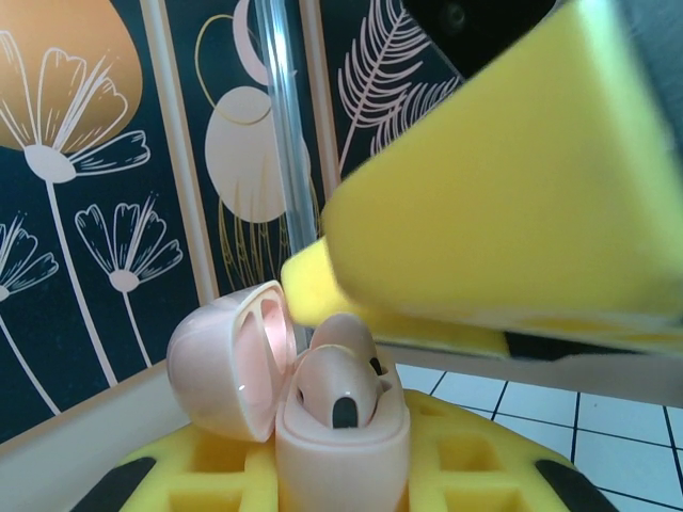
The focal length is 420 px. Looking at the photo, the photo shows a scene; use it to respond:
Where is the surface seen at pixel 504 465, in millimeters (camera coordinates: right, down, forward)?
(24, 30, 60)

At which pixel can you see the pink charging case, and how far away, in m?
(342, 459), 0.053 m

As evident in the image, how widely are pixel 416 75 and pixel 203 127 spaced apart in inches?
14.39

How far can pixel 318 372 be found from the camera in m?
0.062

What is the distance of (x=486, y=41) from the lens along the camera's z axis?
0.128m

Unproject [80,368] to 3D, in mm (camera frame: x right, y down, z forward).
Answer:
(-329, 140, 532)

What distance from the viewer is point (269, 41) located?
803 mm

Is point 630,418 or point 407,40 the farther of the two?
point 407,40

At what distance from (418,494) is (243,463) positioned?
0.027m

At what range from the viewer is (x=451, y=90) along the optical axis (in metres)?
0.681

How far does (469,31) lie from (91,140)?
1.815 ft

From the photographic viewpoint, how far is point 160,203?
0.629 meters

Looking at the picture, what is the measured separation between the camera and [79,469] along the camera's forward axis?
1.737 ft

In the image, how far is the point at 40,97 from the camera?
0.491 meters

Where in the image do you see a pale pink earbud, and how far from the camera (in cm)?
[339,389], 5.9 cm

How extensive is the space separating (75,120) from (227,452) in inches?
23.30

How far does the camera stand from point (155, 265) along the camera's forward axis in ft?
2.040

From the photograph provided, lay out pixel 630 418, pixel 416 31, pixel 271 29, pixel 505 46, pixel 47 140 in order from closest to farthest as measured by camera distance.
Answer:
pixel 505 46, pixel 47 140, pixel 630 418, pixel 416 31, pixel 271 29

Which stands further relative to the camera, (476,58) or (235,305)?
(476,58)
